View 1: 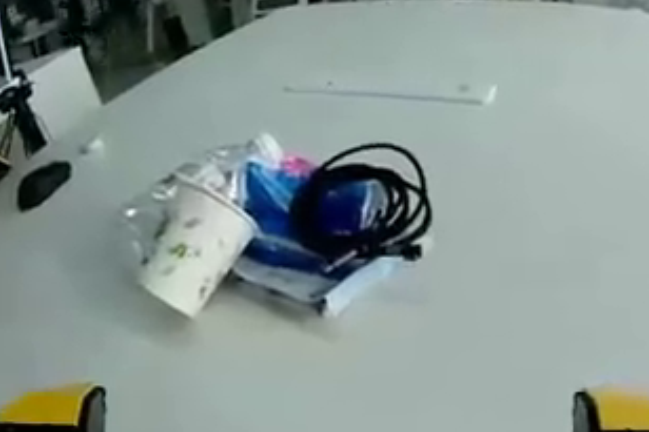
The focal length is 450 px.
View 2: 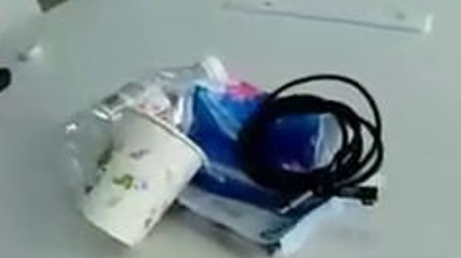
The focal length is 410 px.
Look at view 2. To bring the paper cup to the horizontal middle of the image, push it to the right.
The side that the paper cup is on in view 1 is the left.
